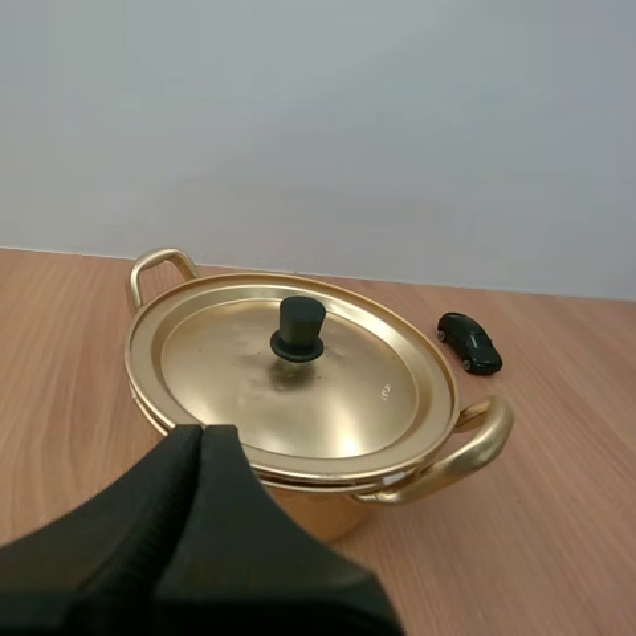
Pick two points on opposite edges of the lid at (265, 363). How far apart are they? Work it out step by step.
True size ≈ 15.7 cm
Endpoints: (147, 305), (436, 447)
Apparent size = √((436 − 147)² + (447 − 305)²) = 322 px
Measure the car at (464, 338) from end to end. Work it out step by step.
True size ≈ 6.5 cm
Endpoints: (444, 314), (494, 372)
Apparent size = √((494 − 444)² + (372 − 314)²) = 77 px
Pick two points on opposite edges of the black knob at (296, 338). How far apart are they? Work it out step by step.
True size ≈ 3.0 cm
Endpoints: (295, 361), (300, 298)
Apparent size = √((300 − 295)² + (361 − 298)²) = 63 px
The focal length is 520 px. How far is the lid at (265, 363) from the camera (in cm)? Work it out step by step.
Distance = focal length × true size / apparent size = 520 × 15.7 / 322 = 25.4 cm
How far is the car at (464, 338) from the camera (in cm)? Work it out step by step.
Distance = focal length × true size / apparent size = 520 × 6.5 / 77 = 43.9 cm
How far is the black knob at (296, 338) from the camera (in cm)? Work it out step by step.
Distance = focal length × true size / apparent size = 520 × 3.0 / 63 = 24.8 cm
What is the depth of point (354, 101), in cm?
43.0
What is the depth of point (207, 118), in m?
0.426
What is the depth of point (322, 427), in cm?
22.0
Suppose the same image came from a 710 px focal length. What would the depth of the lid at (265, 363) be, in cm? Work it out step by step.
Distance = focal length × true size / apparent size = 710 × 15.7 / 322 = 34.6 cm
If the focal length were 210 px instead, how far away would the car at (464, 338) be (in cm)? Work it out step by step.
Distance = focal length × true size / apparent size = 210 × 6.5 / 77 = 17.7 cm
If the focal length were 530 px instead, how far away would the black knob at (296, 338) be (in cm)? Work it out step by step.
Distance = focal length × true size / apparent size = 530 × 3.0 / 63 = 25.2 cm
